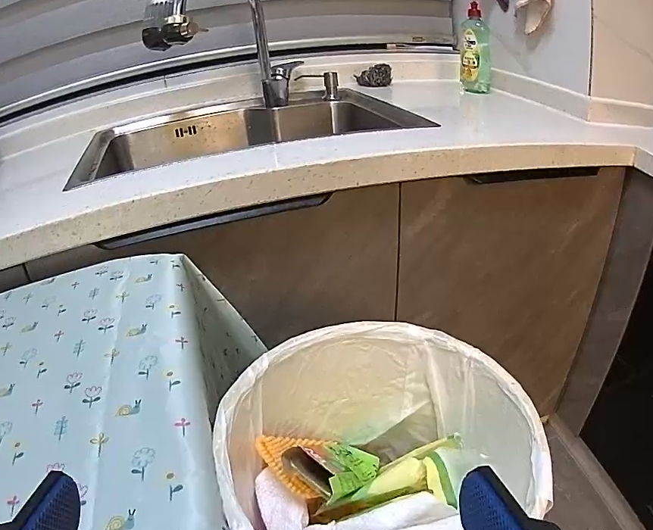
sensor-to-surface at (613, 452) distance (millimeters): 899
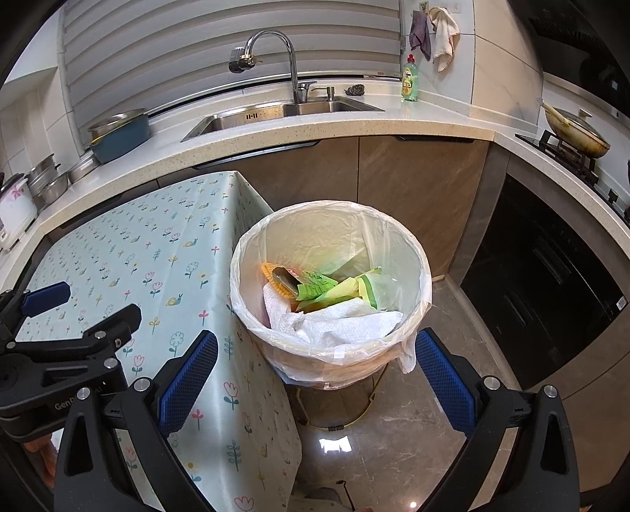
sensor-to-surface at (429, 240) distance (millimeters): 871
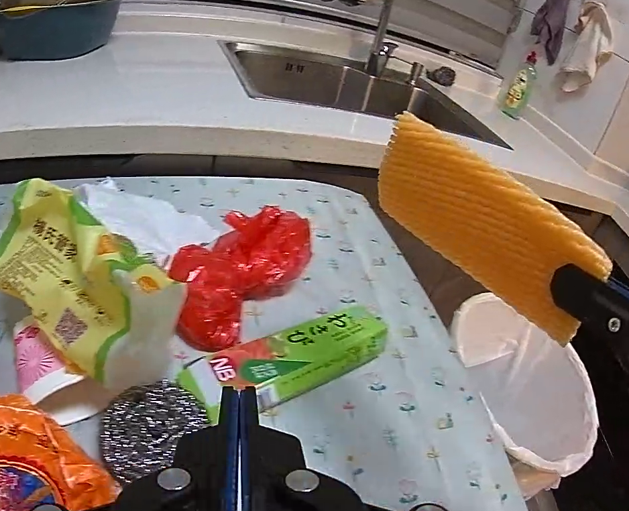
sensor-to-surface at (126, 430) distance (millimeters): 211
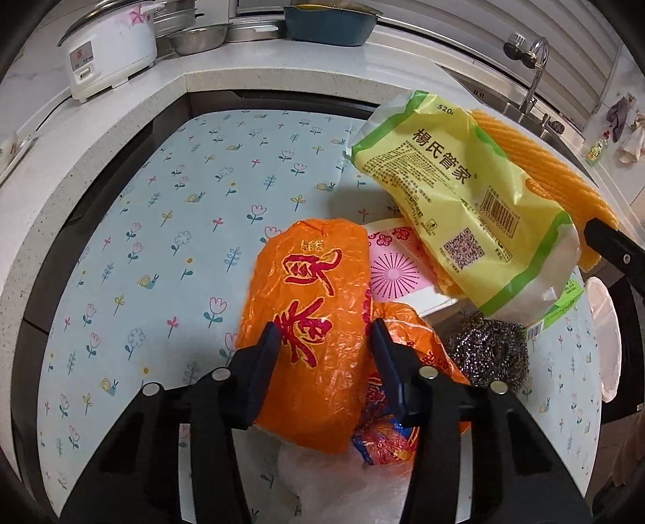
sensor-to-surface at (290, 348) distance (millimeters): 112
